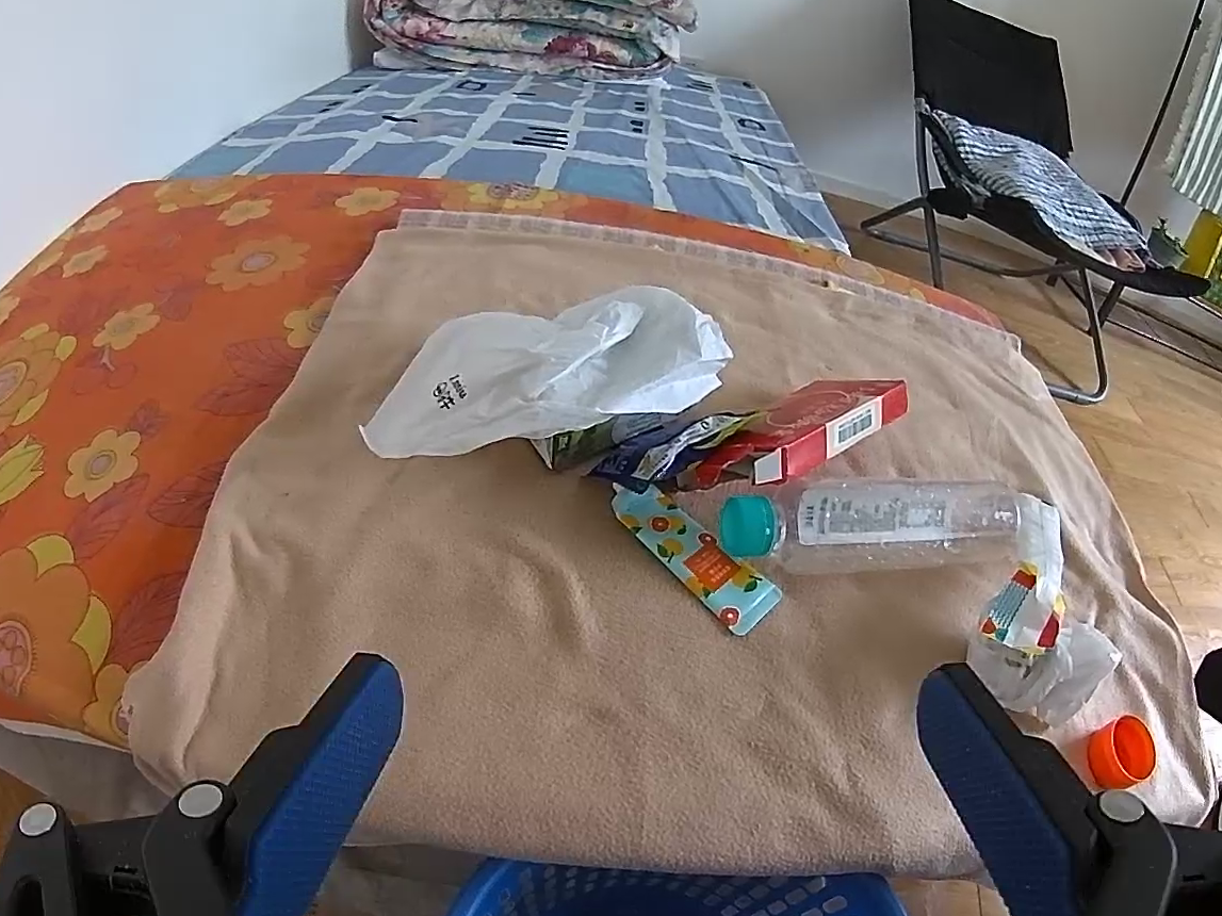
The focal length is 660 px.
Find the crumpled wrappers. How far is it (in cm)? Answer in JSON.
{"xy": [652, 450], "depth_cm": 34.8}
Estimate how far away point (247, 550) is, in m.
0.292
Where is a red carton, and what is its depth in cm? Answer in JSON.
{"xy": [812, 428], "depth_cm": 34.5}
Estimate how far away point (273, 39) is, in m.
0.853
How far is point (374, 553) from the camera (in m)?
0.310
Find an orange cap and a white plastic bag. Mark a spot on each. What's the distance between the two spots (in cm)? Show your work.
Orange cap: at (1121, 753), depth ≈ 29.8 cm
White plastic bag: at (546, 370), depth ≈ 31.5 cm
Difference across the image ≈ 40.2 cm
Depth difference = 31.5 - 29.8 = 1.7 cm
Total distance = √(difference across the image² + depth difference²) = √(40.2² + 1.7²) = 40.2 cm
